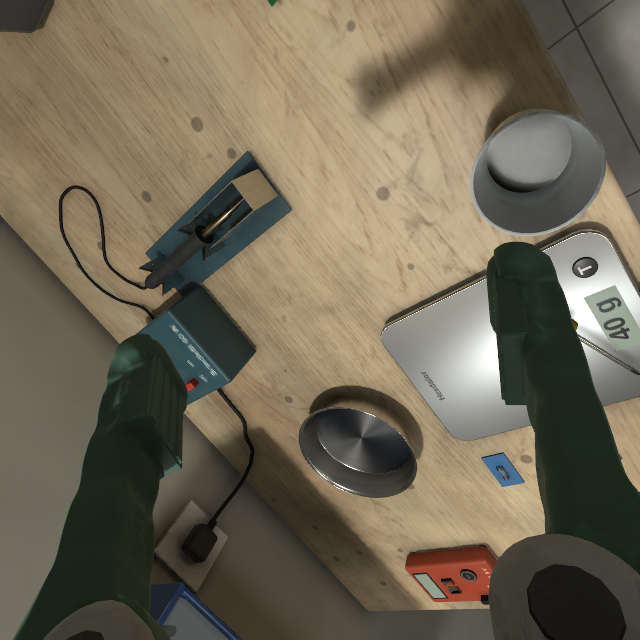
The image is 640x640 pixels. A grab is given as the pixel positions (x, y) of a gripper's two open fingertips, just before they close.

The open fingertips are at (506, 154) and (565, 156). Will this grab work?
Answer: No

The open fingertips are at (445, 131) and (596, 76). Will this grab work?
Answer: No

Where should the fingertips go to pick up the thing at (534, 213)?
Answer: [[465, 192], [609, 138]]

